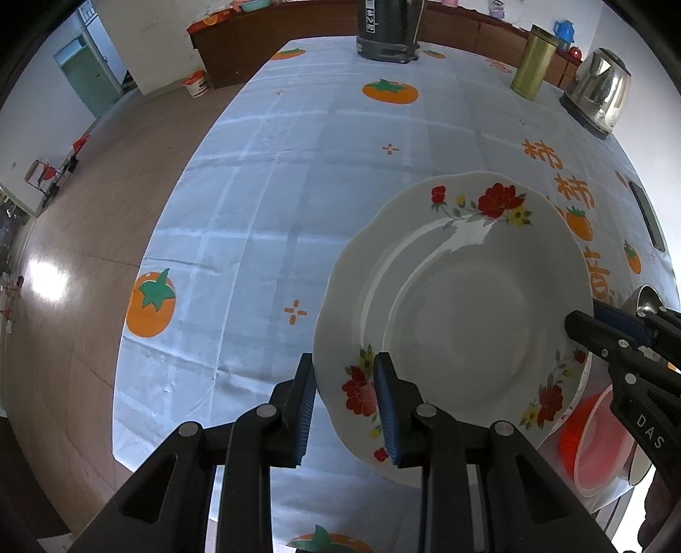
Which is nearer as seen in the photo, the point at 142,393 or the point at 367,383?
the point at 367,383

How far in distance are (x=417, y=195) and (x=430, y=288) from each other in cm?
5.0

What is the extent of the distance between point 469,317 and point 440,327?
0.02 m

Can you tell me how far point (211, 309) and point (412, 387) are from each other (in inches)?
8.20

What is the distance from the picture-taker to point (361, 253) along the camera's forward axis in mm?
111

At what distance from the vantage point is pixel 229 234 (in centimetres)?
25.5

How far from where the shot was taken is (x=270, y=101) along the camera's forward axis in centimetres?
33.5

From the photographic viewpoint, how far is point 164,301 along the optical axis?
23.9 cm

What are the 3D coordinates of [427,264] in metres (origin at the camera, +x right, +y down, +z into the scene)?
(0.043, -0.015, 0.129)

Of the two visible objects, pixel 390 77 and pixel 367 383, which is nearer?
pixel 367 383

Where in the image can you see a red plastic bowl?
(596, 438)

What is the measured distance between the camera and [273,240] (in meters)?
0.25

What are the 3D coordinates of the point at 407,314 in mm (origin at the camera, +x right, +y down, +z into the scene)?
(34, 11, 133)

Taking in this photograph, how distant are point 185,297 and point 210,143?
0.809 feet

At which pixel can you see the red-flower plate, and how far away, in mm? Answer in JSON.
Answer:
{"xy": [460, 323], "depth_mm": 136}

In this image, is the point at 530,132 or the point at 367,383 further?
the point at 530,132

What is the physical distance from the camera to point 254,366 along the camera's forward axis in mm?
212

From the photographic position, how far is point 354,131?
29.1 cm

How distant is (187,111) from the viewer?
175.6 cm
